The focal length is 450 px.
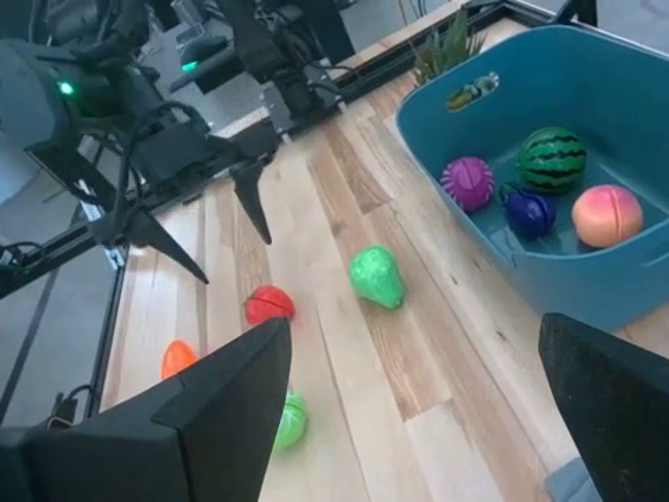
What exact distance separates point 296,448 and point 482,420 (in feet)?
0.514

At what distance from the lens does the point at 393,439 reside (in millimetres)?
345

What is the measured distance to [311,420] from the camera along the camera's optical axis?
391mm

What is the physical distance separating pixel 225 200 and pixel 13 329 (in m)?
2.404

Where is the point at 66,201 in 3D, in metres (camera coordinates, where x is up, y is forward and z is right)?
(0.338, 3.263, -1.828)

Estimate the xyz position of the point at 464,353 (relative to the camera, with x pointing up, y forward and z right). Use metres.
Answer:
(-0.085, 0.365, 0.108)

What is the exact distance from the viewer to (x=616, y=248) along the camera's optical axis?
9.33 inches

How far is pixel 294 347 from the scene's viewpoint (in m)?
0.455

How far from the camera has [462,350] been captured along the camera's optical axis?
1.207 feet

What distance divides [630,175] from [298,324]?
35.2 centimetres

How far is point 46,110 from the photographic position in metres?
0.349

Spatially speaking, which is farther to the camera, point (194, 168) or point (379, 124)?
point (379, 124)

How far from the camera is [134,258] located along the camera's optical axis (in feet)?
2.367

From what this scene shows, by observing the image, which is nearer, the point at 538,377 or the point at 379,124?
the point at 538,377

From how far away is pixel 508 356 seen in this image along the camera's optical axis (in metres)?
0.346

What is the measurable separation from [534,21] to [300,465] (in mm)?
672

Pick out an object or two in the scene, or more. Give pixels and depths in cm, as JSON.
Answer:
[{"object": "strawberry", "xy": [269, 303], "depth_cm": 46.4}, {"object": "watermelon", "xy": [552, 155], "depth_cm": 40.1}, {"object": "eggplant", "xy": [530, 209], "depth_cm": 39.4}]

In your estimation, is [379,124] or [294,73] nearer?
[379,124]
